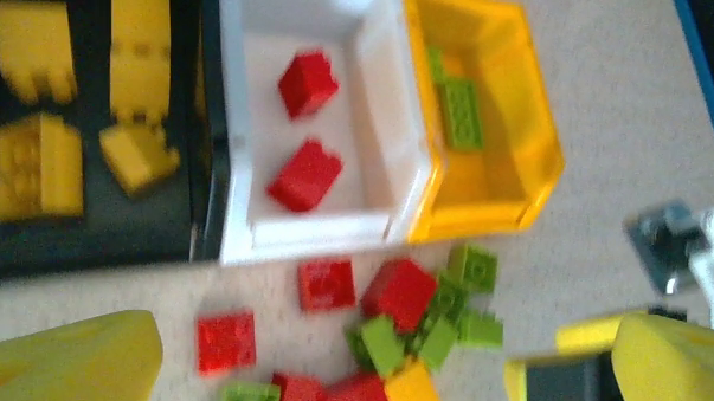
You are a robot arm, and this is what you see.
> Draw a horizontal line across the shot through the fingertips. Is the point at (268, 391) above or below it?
Below
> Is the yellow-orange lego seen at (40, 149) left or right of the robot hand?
Left
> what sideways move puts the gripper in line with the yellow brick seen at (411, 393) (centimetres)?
Right: 1.7 cm
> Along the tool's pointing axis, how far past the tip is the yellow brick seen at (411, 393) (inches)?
5.0 in
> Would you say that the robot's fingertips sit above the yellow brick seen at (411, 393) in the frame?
Yes
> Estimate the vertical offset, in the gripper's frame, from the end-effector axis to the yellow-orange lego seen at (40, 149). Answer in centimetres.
Down: 2.5 cm
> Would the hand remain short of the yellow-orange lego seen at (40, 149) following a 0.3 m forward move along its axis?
No
